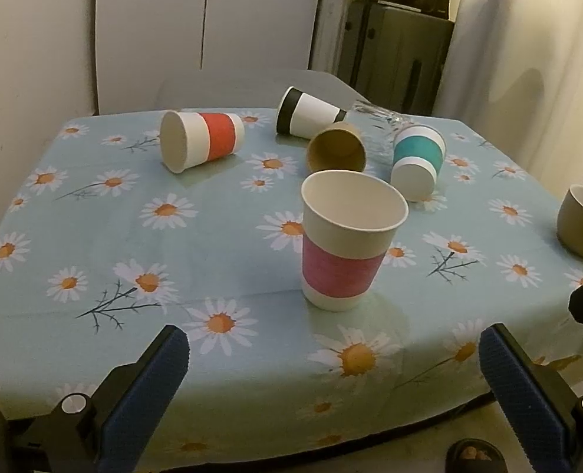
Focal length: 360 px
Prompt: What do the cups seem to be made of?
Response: They look like they are made of paper or thin card.

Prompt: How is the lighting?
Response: Fairly dim and soft, with a yellowish tint.

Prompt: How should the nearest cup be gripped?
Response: Grip it gently around its sides, since squeezing hard could crush it.

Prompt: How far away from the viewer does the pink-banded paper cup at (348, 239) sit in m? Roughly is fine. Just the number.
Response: 0.23

